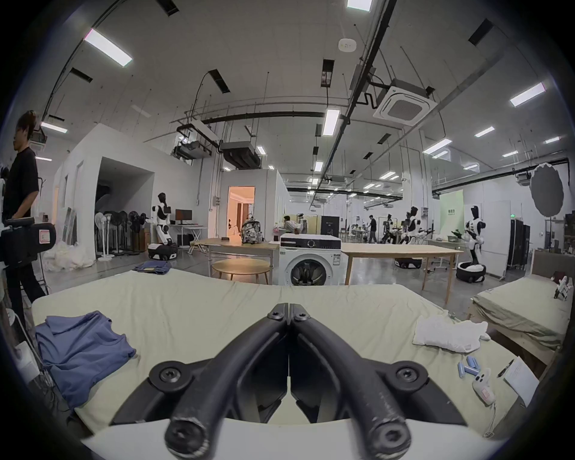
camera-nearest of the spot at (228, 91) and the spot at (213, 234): spot at (228, 91)
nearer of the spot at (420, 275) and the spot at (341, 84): spot at (420, 275)
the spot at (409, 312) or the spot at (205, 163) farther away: spot at (205, 163)
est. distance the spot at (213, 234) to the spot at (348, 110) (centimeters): 610
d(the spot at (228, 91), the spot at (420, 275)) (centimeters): 763
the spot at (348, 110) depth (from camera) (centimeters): 329
